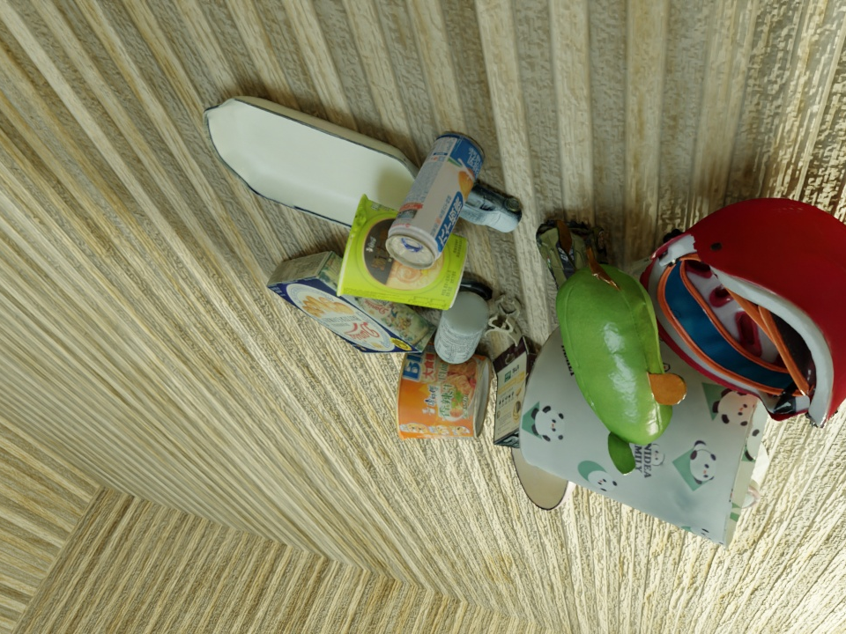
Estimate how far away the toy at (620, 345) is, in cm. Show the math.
Edges: (586, 246), (663, 432)
Real span ≈ 19.6 cm
Apparent span = √((663 - 586)² + (432 - 246)²) = 201 px
Focal length ≈ 810 px
Distance from the camera = focal length × real span / apparent span = 810 × 19.6 / 201 = 79.0 cm
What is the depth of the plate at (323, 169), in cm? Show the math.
Edges: (204, 117), (408, 191)
Real span ≈ 23.6 cm
Apparent span = √((408 - 204)² + (191 - 117)²) = 217 px
Distance from the camera = focal length × real span / apparent span = 810 × 23.6 / 217 = 88.1 cm
